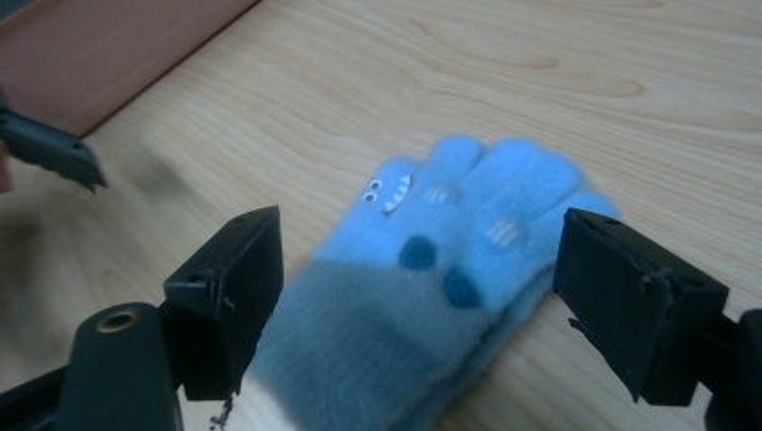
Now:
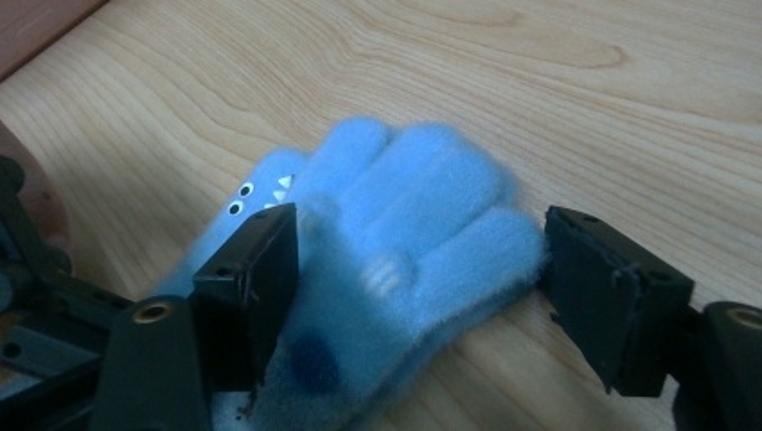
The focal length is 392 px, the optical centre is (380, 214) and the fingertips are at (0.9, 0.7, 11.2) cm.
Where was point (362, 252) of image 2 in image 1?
[484, 218]
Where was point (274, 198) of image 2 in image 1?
[399, 191]
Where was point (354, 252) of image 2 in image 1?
[478, 219]
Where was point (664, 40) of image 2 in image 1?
[669, 76]
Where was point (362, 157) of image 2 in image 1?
[466, 161]
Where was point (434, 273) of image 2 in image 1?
[540, 237]
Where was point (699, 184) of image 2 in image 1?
[711, 173]
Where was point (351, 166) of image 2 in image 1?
[459, 167]
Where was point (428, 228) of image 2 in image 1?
[531, 205]
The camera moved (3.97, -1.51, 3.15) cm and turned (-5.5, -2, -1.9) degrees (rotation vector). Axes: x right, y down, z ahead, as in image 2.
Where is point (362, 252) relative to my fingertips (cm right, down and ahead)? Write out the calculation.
Same point in image 1: (484, 218)
Lens distortion: small
Corrected for the turn = (484, 218) rotated by (5.5, 2, 1.9) degrees = (500, 184)
Parallax in x = 500 - 362 = 138 px
Pixels from centre = 500 - 380 = 120 px
Depth = (focal length * move right - pixels from centre * move ahead) / parallax = (392 * 3.97 - 120 * 3.15) / 138 = (1556.24 - 378) / 138 = 1178.24 / 138 = 8.5 cm
Right of the camera = (x - centre x) * depth / focal length = (362 - 380) * 8.5 / 392 = -0.4 cm
Down from the camera = (y - centre y) * depth / focal length = (252 - 214) * 8.5 / 392 = 0.8 cm
Offset = (right, down, depth) - fingertips = (-0.4, 0.8, 8.5) - (0.9, 0.7, 11.2) = (-1.3, 0.1, -2.7) cm
Would the fingertips close on that exact spot? maybe
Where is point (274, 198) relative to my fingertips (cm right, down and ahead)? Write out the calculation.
Same point in image 1: (399, 191)
Lens distortion: small
Corrected for the turn = (399, 191) rotated by (5.5, 2, 1.9) degrees = (414, 154)
Parallax in x = 414 - 274 = 140 px
Pixels from centre = 414 - 380 = 34 px
Depth = (focal length * move right - pixels from centre * move ahead) / parallax = (392 * 3.97 - 34 * 3.15) / 140 = (1556.24 - 107.1) / 140 = 1449.14 / 140 = 10.4 cm
Right of the camera = (x - centre x) * depth / focal length = (274 - 380) * 10.4 / 392 = -2.8 cm
Down from the camera = (y - centre y) * depth / focal length = (198 - 214) * 10.4 / 392 = -0.4 cm
Offset = (right, down, depth) - fingertips = (-2.8, -0.4, 10.4) - (0.9, 0.7, 11.2) = (-3.7, -1.1, -0.8) cm
Would the fingertips close on that exact spot? maybe
